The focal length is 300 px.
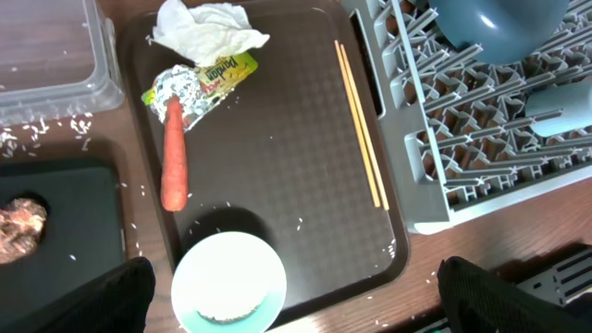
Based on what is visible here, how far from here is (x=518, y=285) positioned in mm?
438

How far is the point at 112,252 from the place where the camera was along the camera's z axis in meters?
0.333

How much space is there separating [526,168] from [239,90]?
455mm

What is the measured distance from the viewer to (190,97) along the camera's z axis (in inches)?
14.03

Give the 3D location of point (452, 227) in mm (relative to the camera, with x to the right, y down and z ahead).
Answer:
(232, 91, 449)

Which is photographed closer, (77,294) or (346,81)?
(77,294)

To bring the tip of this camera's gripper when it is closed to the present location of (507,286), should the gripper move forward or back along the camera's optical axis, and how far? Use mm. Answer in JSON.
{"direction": "back", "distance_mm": 24}

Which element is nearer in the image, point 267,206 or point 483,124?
point 267,206

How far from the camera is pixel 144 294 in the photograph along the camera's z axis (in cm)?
9.0

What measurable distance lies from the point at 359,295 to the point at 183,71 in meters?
0.355

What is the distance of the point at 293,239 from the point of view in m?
0.386

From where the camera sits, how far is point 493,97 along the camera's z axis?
0.460 meters

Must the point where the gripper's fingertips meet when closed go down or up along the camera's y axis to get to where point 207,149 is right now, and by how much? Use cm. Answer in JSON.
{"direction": "up", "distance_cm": 5.5}

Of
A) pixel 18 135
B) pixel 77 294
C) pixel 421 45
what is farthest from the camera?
pixel 421 45

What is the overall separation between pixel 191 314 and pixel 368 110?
1.085 ft

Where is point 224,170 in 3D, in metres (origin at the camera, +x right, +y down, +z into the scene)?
(-0.092, 0.005, 0.372)

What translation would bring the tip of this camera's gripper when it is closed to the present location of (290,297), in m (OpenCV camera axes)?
(-0.009, 0.132, 0.284)

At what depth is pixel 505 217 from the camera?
0.470 metres

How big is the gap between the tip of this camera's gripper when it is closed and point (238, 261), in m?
0.278

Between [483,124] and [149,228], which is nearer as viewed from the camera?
[149,228]

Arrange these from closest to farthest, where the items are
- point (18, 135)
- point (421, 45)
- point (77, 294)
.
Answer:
point (77, 294)
point (18, 135)
point (421, 45)

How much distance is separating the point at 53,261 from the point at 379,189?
1.297 ft

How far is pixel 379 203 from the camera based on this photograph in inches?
16.33

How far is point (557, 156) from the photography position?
1.458 ft

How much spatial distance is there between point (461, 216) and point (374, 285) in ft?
0.506

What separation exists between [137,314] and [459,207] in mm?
438

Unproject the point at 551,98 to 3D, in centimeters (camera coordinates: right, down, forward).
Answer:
(36.7, -9.9, 43.0)
